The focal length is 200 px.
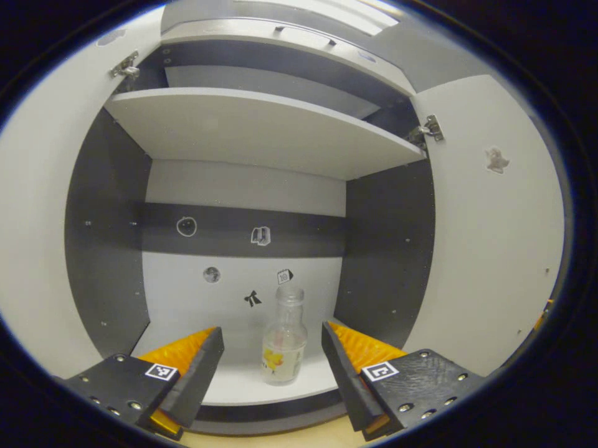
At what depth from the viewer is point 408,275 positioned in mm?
325

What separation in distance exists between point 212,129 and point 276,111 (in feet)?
0.360

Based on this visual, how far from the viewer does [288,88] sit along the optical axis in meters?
0.331

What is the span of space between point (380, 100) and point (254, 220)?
43.0 cm

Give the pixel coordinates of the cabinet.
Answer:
(106, 249)

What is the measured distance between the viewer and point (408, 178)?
0.346m

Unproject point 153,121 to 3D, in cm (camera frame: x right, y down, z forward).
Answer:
(-20.2, -17.6, 19.4)

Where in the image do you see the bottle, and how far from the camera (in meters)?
[284, 336], 0.226 meters

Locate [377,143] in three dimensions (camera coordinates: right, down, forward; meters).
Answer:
(0.135, -0.151, 0.290)

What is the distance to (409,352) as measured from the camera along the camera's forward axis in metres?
0.253

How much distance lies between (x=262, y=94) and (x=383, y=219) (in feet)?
1.159

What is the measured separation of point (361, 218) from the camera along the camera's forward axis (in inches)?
18.57

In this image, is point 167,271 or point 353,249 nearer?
point 167,271

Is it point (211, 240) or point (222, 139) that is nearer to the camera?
point (222, 139)

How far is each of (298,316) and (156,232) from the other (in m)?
0.338

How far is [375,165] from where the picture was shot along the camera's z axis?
390mm

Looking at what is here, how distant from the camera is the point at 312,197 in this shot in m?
0.485

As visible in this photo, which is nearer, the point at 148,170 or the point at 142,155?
the point at 142,155

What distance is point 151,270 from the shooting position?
1.091 feet
